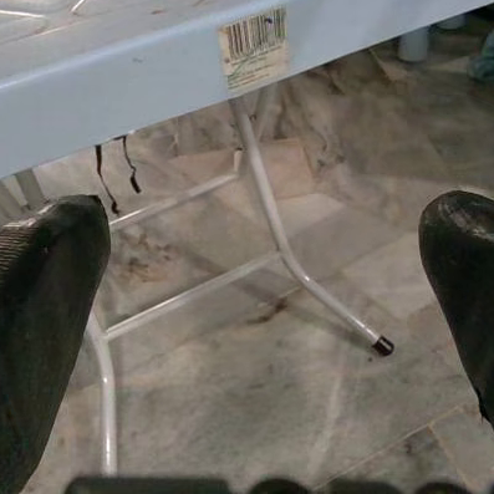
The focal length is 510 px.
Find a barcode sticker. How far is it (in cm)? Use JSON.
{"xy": [251, 46], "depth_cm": 21.9}
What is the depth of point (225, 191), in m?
1.232
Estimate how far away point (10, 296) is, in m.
0.065
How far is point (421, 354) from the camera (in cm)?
90.9
